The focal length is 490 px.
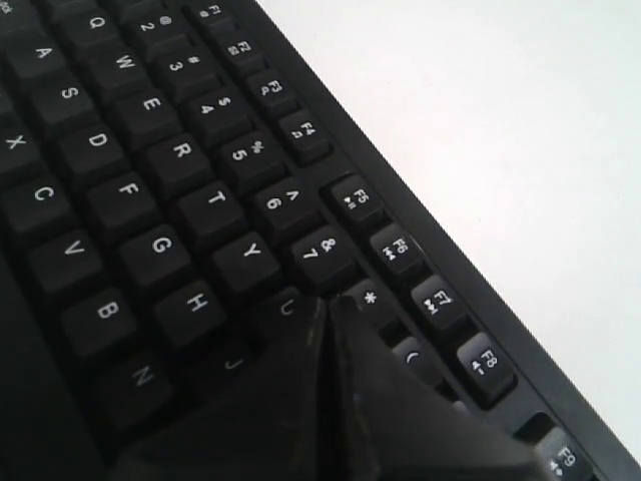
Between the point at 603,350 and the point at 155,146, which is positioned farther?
the point at 603,350

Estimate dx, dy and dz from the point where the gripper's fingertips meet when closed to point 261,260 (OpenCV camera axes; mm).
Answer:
(-17, -23, 13)

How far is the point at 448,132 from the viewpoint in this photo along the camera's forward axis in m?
0.198

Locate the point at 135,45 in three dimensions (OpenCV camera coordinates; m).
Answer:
(-0.060, -0.057, 0.161)

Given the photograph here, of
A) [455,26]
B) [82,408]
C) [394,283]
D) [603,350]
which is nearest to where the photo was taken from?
[82,408]

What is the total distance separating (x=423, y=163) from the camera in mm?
189

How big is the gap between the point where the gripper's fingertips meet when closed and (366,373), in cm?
4.2

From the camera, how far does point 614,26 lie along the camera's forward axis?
0.817 feet

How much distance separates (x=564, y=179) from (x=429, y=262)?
9.1 centimetres

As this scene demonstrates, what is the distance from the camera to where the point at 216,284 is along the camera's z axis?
0.427 ft

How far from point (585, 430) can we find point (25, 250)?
0.151m

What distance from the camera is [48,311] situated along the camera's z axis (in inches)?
4.75

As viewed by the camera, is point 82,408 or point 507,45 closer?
point 82,408

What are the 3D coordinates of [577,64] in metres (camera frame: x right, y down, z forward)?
(0.119, -0.073, 0.231)

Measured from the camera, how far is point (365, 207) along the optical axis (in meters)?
0.145

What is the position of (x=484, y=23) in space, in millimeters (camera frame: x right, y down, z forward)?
(77, -92, 232)

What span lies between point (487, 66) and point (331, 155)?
10.7 centimetres

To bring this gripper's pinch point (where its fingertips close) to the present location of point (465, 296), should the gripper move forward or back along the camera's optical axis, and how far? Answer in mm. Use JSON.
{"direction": "forward", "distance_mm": 19}

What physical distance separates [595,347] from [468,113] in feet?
0.327

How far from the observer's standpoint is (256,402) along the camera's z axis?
70mm

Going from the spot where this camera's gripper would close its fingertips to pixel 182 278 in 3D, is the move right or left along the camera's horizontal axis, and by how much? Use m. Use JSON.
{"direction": "left", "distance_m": 0.037}

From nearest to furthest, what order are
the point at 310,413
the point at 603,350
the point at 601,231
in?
the point at 310,413, the point at 603,350, the point at 601,231

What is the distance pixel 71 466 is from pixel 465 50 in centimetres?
20.9

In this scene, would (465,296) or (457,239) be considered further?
(457,239)

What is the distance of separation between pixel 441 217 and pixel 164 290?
0.330 ft

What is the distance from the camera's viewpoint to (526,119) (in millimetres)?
209

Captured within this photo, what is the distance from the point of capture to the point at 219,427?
61mm
